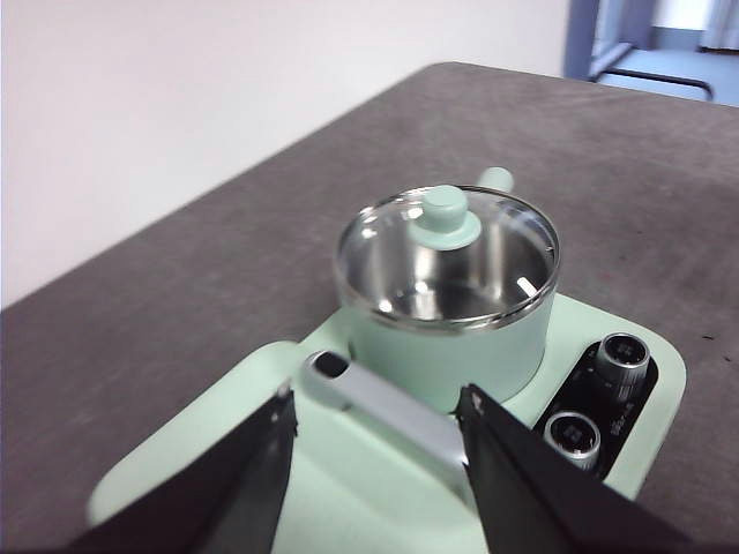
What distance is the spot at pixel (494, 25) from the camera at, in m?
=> Approximately 1.207 metres.
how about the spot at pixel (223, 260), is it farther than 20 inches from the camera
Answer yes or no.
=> yes
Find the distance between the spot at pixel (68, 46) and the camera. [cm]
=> That's 55.7 centimetres.
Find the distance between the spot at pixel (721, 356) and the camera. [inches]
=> 17.8 inches or so.
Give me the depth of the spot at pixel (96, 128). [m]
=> 0.610 metres from the camera.
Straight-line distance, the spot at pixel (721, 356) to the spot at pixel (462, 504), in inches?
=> 12.0 inches
